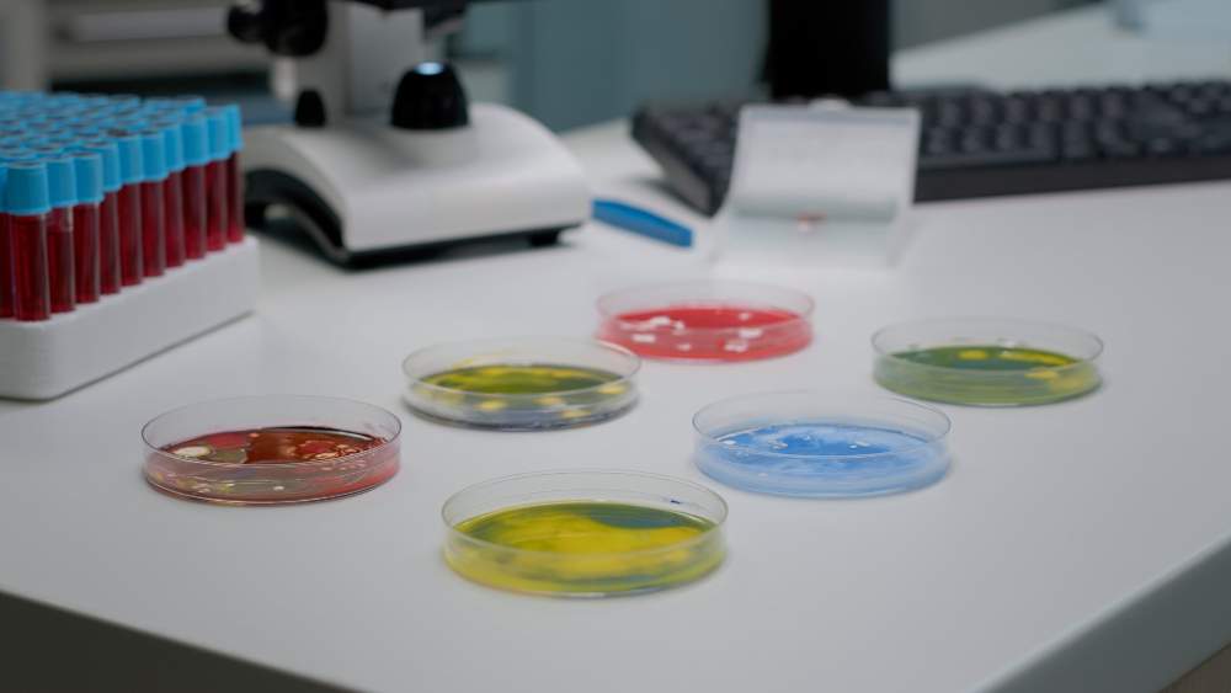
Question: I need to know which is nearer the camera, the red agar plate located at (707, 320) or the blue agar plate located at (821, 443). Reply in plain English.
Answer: Between the blue agar plate located at (821, 443) and the red agar plate located at (707, 320), the nearer to the camera turns out to be the blue agar plate.

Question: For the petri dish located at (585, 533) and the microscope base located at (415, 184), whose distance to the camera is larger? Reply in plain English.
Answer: In this photo, of the petri dish located at (585, 533) and the microscope base located at (415, 184), the more distant one is the microscope base.

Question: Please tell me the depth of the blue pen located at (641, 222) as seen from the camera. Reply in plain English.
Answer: Seen from the camera, the blue pen located at (641, 222) lies at a depth of 46.2 in.

